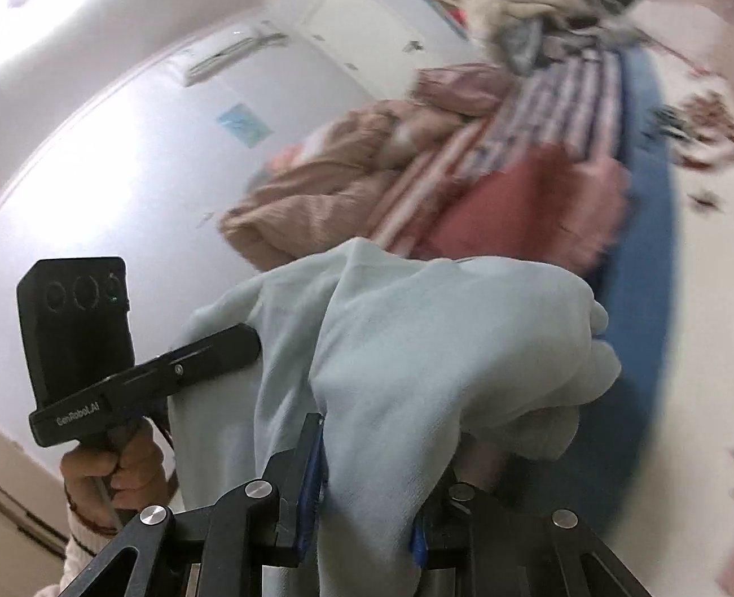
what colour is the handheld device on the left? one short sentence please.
the handheld device on the left is black.

Please verify whether the lens is less than 38 millimetres from the spot near <435, 349>.
No

What's the camera depth reading for the point at <385, 496>? Give it in millimeters. A rough figure will do.
77 millimetres, roughly.

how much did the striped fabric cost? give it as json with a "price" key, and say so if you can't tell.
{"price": "can't tell from the photo"}

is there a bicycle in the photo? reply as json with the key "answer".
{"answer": "no"}

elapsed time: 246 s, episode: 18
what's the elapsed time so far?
246 s

Between the point at <407, 298> and the point at <600, 185>, how much farther out is the latter? Give it in millimeters. A rough figure will do.
It's 161 millimetres farther away.

